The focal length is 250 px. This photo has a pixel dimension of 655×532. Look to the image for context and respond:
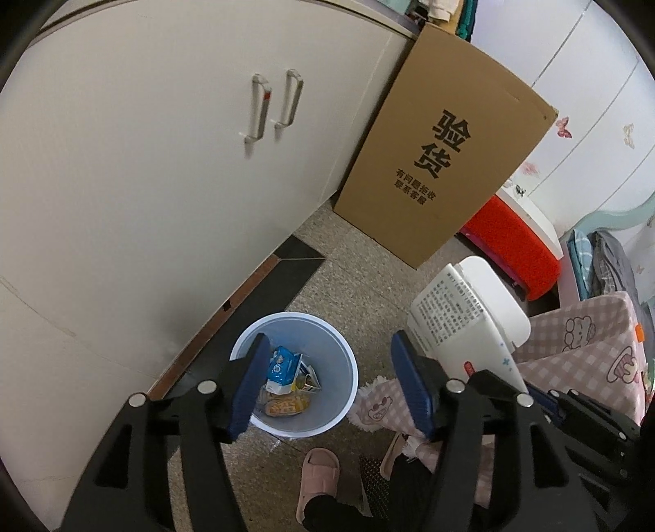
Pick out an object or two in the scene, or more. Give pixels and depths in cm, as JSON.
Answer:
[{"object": "tall cardboard box", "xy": [442, 156], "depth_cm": 64.6}, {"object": "pink slipper", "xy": [317, 475], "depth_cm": 49.9}, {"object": "red stool", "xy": [512, 246], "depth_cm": 102.7}, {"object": "blue-and-white packet", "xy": [281, 368], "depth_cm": 61.0}, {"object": "pale blue waste bin", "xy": [340, 393], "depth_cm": 48.8}, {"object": "orange wrapper", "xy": [287, 407], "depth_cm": 58.0}]

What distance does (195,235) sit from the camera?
1.141ft

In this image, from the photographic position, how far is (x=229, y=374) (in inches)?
3.24

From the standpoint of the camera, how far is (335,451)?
588 millimetres

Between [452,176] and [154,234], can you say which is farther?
[452,176]

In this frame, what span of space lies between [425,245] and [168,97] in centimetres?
92.0

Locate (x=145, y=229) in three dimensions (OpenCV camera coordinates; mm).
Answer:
(-217, -51, 236)

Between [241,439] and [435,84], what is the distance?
1095 millimetres

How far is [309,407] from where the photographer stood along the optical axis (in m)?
0.590

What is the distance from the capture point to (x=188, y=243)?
0.340 metres

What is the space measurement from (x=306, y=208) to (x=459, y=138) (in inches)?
20.86

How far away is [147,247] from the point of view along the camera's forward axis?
0.842 ft

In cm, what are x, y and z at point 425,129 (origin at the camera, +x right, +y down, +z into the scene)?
(28.1, -42.2, 61.5)

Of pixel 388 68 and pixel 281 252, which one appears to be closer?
pixel 388 68

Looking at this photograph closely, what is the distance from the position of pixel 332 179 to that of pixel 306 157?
1.020ft

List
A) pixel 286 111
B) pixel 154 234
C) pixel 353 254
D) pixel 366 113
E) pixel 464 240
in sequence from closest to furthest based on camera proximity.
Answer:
pixel 154 234, pixel 286 111, pixel 366 113, pixel 353 254, pixel 464 240

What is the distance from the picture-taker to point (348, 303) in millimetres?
843

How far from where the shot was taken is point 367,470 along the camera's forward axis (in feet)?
1.829
